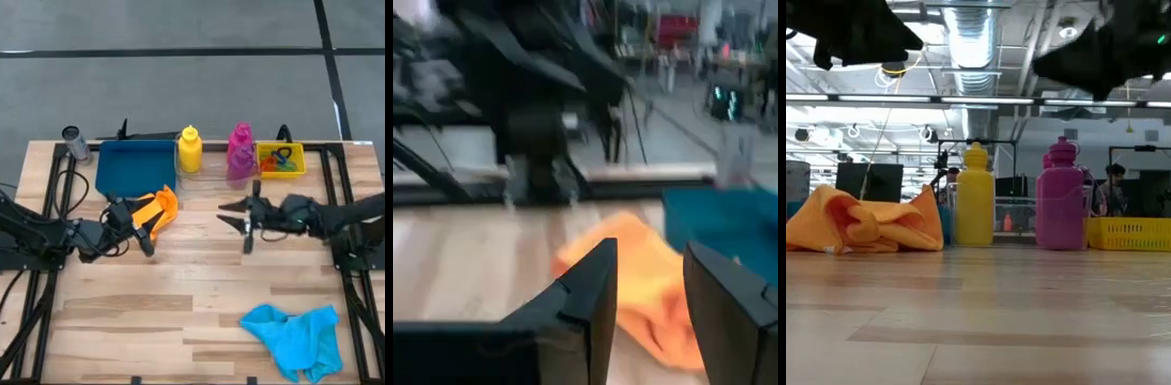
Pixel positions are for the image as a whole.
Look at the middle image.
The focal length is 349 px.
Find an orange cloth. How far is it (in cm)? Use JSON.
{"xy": [644, 284], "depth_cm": 35.0}
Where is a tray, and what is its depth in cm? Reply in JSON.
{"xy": [746, 235], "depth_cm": 55.8}
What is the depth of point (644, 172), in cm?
74.9
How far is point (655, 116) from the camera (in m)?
4.649
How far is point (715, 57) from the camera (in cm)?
486.1
